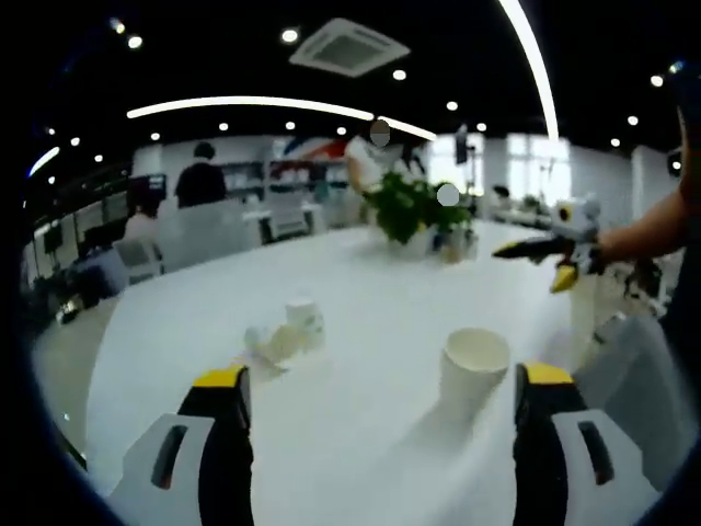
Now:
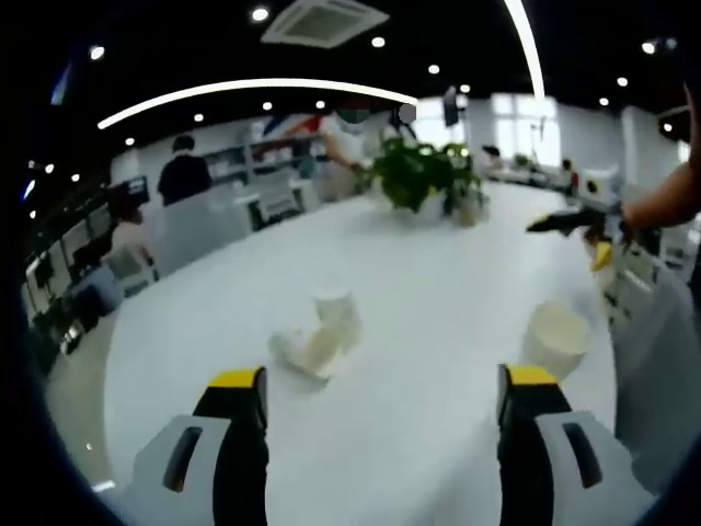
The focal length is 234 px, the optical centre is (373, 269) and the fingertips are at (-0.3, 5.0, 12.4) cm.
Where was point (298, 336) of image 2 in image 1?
[265, 331]
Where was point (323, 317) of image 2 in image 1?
[290, 319]
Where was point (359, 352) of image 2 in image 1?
[321, 355]
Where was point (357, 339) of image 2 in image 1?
[319, 342]
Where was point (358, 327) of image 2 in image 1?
[320, 333]
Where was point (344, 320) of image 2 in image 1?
[307, 324]
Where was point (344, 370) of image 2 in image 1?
[300, 366]
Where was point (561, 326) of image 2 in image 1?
[477, 345]
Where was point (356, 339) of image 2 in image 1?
[318, 342]
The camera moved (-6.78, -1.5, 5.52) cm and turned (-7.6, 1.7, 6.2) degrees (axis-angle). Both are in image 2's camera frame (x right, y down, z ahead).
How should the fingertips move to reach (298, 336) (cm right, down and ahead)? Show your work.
Match in image 1: (265, 331)
Lens distortion: too large to triangulate
Depth ≈ 25.3 cm
Right of the camera ≈ -8.7 cm
Down from the camera ≈ 7.7 cm
From the fingertips = (right, down, depth) - fingertips = (-8.7, 7.7, 25.3) - (-0.3, 5.0, 12.4) = (-8.4, 2.7, 12.9) cm
Between the fingers? no
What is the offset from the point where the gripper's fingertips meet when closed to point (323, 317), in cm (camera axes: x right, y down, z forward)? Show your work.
Match in image 1: (290, 319)
Lens distortion: too large to triangulate
Depth ≈ 29.4 cm
Right of the camera ≈ -6.5 cm
Down from the camera ≈ 6.2 cm
From the fingertips = (right, down, depth) - fingertips = (-6.5, 6.2, 29.4) - (-0.3, 5.0, 12.4) = (-6.2, 1.2, 17.0) cm
Between the fingers? no
